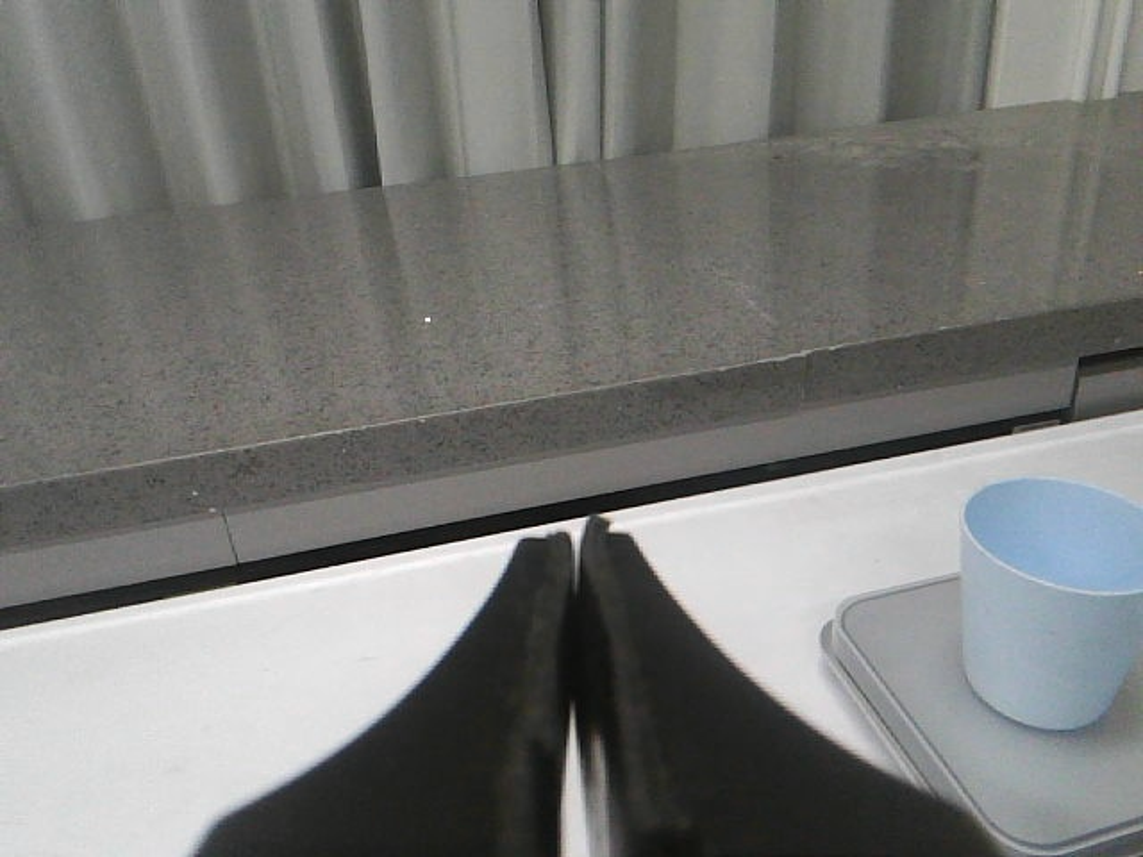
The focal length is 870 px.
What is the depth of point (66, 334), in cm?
69.1
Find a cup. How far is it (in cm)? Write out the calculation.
Pixel: (1049, 545)
Opposite edges: (1051, 479), (1051, 729)
Size in the image = 729 - 479 = 250 px
Actual size ≈ 10.0 cm
Depth = focal length · actual size / size in the image = 870 · 10.0 / 250 = 34.8 cm
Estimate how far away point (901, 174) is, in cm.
93.6
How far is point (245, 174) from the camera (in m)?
1.051
